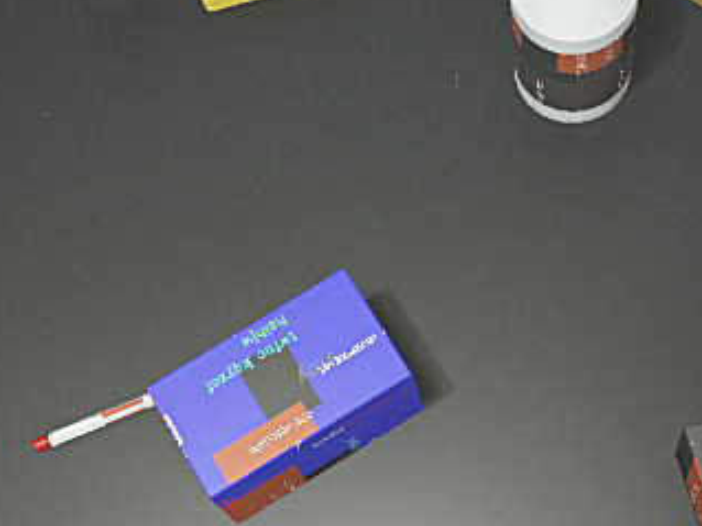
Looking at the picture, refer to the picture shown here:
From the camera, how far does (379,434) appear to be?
91.3cm

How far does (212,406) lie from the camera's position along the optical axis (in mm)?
853

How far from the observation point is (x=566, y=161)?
3.138 ft

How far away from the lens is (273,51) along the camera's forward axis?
100.1 cm

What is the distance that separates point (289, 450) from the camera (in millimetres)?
842

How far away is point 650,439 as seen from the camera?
899mm

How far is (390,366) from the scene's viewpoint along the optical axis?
848 mm
